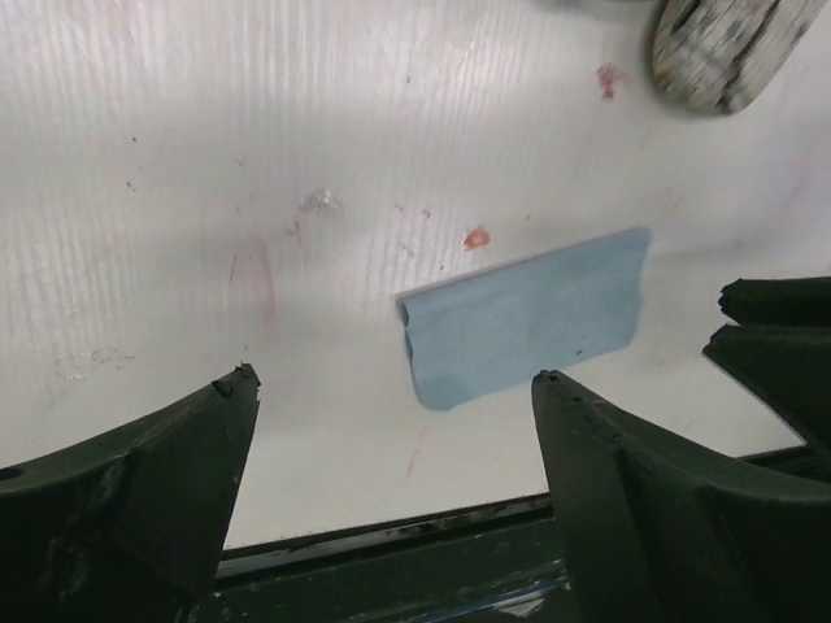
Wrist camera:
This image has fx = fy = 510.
From the fingertips, the distance to the light blue cloth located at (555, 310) comes to 14.0 centimetres.
